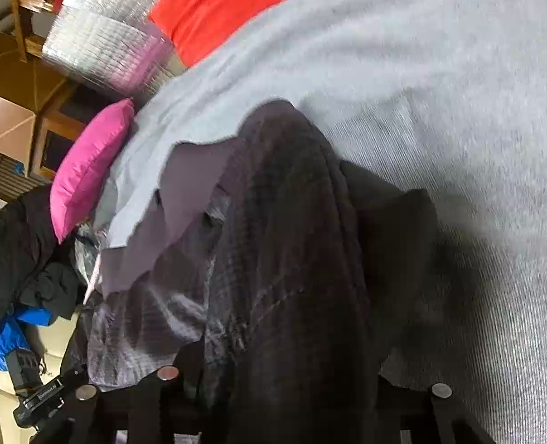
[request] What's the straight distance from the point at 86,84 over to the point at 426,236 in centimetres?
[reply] approx. 120.4 centimetres
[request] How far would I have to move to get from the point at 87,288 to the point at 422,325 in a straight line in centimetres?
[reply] approx. 89.3 centimetres
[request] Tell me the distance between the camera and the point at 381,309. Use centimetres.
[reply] approx. 8.7 centimetres
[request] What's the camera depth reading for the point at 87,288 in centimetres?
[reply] approx. 70.5 centimetres
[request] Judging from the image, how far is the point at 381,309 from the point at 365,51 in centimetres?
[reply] approx. 19.0 centimetres
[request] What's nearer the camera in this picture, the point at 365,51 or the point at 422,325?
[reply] the point at 422,325
